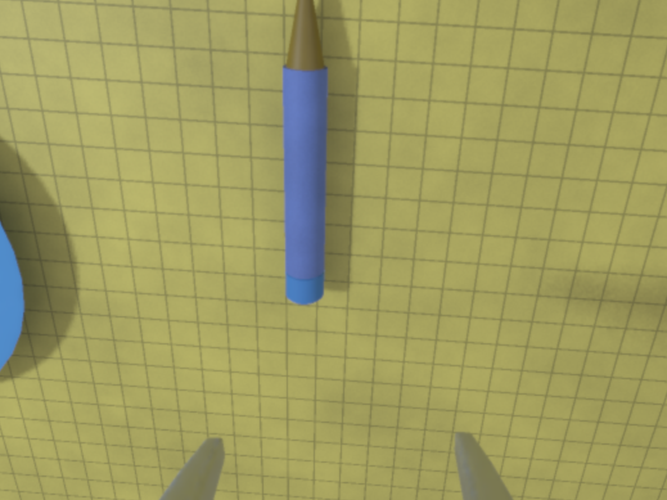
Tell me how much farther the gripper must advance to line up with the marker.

0.099 metres

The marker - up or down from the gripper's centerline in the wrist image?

Up

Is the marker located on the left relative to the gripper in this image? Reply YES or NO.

YES

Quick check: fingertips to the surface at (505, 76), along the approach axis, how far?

0.111 metres

